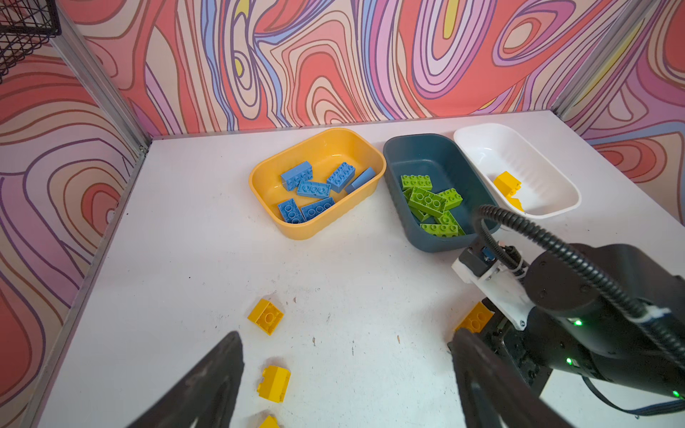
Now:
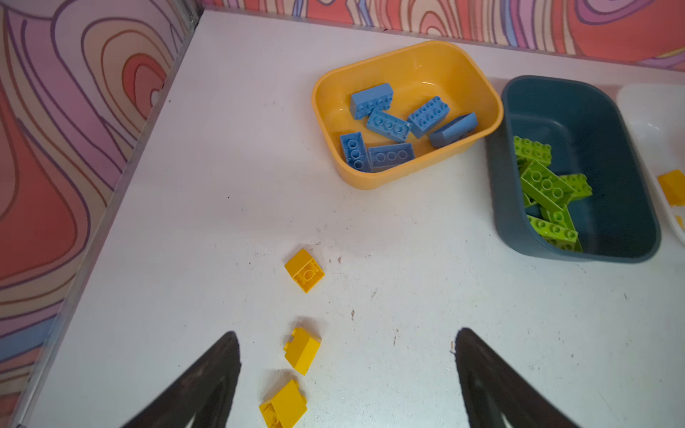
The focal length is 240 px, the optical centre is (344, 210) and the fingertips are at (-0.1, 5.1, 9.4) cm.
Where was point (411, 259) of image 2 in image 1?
[352, 281]
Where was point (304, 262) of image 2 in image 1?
[263, 308]
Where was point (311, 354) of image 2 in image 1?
[283, 384]
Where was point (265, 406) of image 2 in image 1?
out of view
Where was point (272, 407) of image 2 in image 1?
out of view
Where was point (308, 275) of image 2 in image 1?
[269, 318]
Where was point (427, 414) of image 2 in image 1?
[392, 404]
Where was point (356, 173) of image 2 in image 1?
[294, 225]
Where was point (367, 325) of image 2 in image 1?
[328, 346]
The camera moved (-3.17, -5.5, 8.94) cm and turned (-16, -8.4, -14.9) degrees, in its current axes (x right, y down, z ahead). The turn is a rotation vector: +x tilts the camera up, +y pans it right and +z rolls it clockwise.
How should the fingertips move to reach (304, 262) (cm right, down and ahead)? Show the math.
In image 1: (263, 308)
Lens distortion: small, but non-square pixels can throw off triangulation
Depth: about 28.5 cm
Right of the camera: about -4.7 cm
Down from the camera: about 5.9 cm
Offset = (right, down, depth) - fingertips = (-4.7, 5.9, 28.5) - (-0.1, 5.1, 9.4) = (-4.6, 0.8, 19.1) cm
If I closed now, would that point be between the fingertips? no
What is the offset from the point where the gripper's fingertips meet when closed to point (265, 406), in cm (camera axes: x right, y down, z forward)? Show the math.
In image 1: out of view, so can't triangulate
Depth: about 24.9 cm
Right of the camera: about -8.3 cm
Down from the camera: about 19.1 cm
Offset = (right, down, depth) - fingertips = (-8.3, 19.1, 24.9) - (-0.1, 5.1, 9.4) = (-8.2, 14.0, 15.5) cm
If I closed now, would that point be between the fingertips? no
